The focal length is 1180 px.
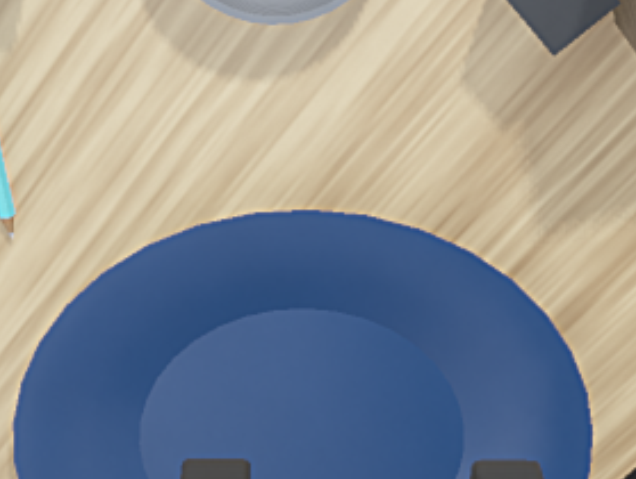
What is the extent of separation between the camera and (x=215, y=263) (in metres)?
0.476

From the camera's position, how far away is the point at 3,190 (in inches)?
18.38

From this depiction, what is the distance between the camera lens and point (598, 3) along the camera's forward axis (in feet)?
1.357

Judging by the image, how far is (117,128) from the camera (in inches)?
18.22

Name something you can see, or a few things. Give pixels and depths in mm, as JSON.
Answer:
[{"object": "plate", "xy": [320, 409], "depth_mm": 523}]
